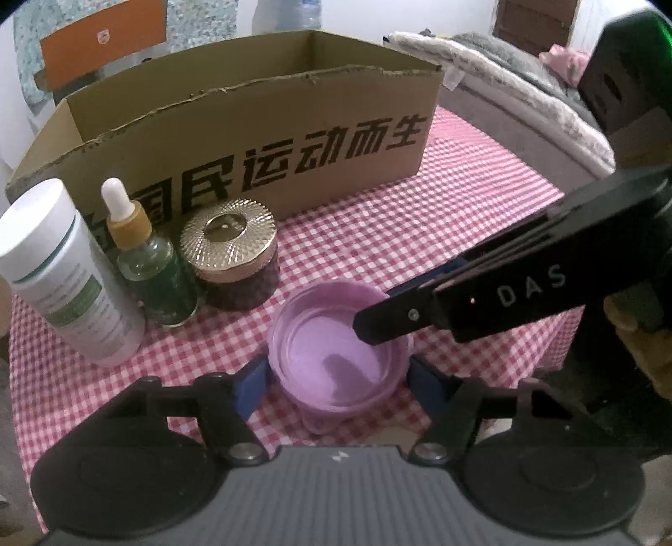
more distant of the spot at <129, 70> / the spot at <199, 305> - the spot at <129, 70>
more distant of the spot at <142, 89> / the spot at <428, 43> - the spot at <428, 43>
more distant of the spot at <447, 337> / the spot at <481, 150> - the spot at <481, 150>
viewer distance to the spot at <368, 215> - 0.240m
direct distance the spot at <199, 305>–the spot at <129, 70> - 0.272m
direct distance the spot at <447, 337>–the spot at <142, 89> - 0.371m
